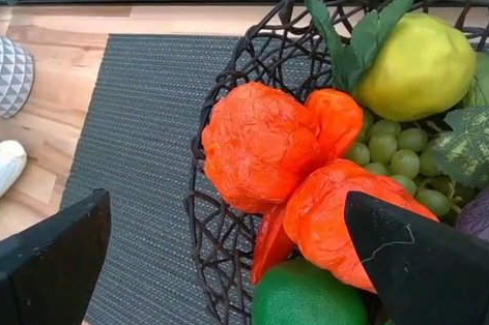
1. right of the claw: the lemon @ [416, 81]?
yes
2. Which one, up or down in the camera frame, makes the tool point straight at the lemon @ [416, 81]?
up
3. How far is the lemon @ [416, 81] beyond where the jaws currently end, along the gripper axis?
0.107 metres
